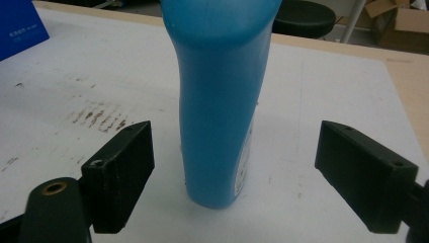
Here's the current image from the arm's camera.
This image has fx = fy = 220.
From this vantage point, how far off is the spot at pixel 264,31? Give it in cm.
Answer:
8.3 centimeters
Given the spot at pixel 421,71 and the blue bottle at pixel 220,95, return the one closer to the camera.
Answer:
The blue bottle at pixel 220,95
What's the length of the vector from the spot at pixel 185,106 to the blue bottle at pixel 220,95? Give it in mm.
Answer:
22 millimeters
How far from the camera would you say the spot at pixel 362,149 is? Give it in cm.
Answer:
7.5 centimeters
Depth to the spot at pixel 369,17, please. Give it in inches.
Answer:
69.5 inches
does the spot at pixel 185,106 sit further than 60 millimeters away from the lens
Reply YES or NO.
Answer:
YES
